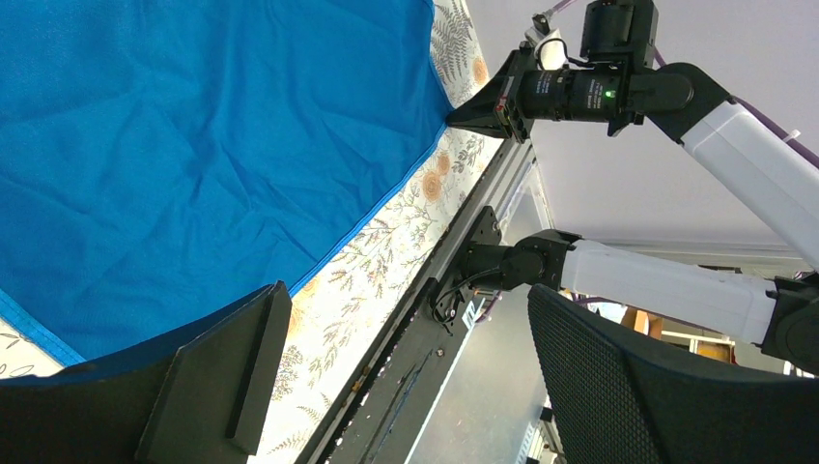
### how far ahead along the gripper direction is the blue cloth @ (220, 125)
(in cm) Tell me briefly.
Roughly 18.3 cm.

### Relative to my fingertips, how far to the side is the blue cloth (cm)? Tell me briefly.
14.2 cm left, roughly.

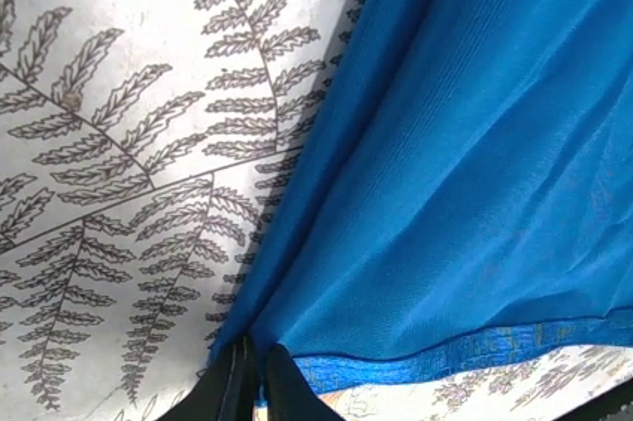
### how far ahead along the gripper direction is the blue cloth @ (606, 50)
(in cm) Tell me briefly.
Roughly 5.8 cm.

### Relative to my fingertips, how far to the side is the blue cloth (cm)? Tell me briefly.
8.5 cm right, roughly.

